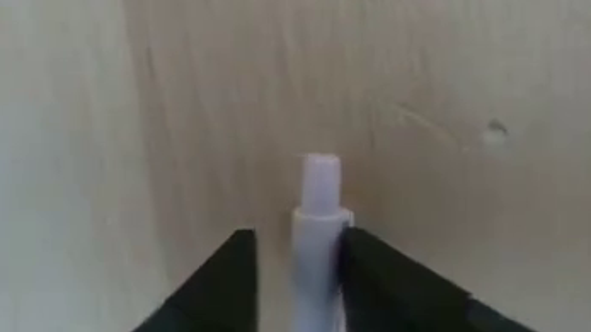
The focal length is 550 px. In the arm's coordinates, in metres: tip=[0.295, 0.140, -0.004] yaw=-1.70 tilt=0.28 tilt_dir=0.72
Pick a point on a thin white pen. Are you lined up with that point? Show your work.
Thin white pen: pixel (317, 252)
Going straight down, the gripper lands at: (304, 256)
Gap right in the picture: about 0.002 m
Gap up in the picture: about 0.001 m
Picture right, in the arm's axes = (cos(yaw), sin(yaw)) = (cos(-1.70), sin(-1.70)) = (-0.129, -0.992)
Picture up, in the arm's axes = (-sin(yaw), cos(yaw)) = (0.992, -0.129)
Move = gap right * picture right + gap up * picture up = 0.002 * (-0.129, -0.992) + 0.001 * (0.992, -0.129) = (0.001, -0.002) m
New position = tip + move = (0.295, 0.140) + (0.001, -0.002) = (0.296, 0.138) m
Length of the move = sqrt(0.001^2 + (-0.002)^2) = 0.002 m
Lined up (within 0.02 m)? 0.002 < 0.02, so yes
